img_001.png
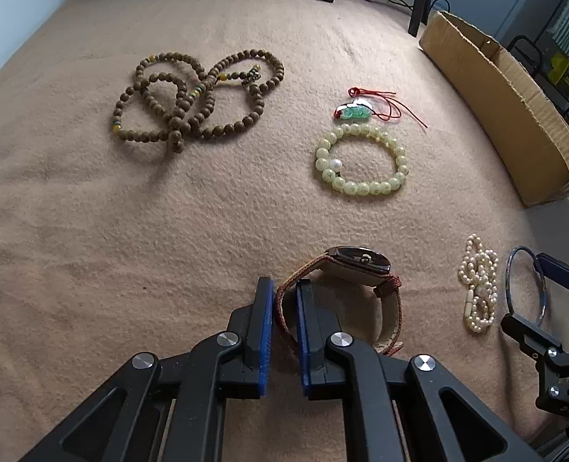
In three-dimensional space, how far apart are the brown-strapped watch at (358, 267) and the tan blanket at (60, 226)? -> 15.8 cm
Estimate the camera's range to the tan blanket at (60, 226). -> 11.5 cm
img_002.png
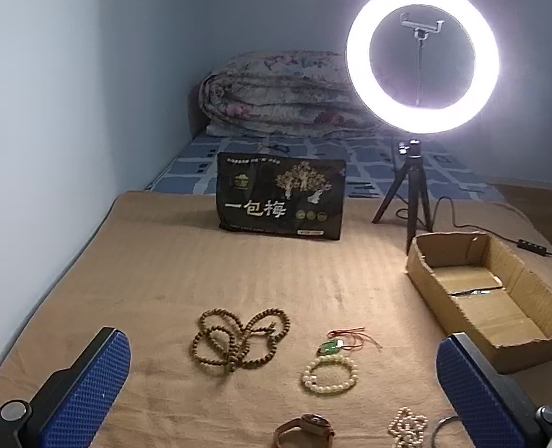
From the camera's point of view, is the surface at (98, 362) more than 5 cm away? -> Yes
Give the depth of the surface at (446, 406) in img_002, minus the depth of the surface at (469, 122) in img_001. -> 13.4 cm
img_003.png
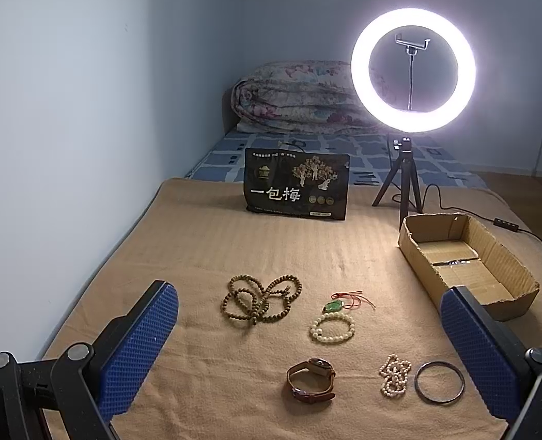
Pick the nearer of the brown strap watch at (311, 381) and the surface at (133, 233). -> The brown strap watch at (311, 381)
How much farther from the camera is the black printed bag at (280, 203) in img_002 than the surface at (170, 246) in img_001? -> 54.5 cm
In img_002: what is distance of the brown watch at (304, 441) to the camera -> 31.9 cm
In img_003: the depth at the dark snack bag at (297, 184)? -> 69.3 cm
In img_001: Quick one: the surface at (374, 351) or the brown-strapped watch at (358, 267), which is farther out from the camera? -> The brown-strapped watch at (358, 267)
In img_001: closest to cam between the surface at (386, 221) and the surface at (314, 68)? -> The surface at (386, 221)
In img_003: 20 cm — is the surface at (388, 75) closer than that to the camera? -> No
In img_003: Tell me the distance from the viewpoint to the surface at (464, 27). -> 140.0 cm
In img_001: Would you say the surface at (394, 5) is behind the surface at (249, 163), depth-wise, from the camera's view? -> Yes
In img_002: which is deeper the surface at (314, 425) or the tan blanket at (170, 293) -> The tan blanket at (170, 293)
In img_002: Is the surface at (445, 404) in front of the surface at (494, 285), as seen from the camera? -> Yes
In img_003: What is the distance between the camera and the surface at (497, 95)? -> 157.2 cm
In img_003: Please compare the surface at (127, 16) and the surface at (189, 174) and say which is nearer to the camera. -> The surface at (127, 16)
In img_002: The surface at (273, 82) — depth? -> 128.4 cm
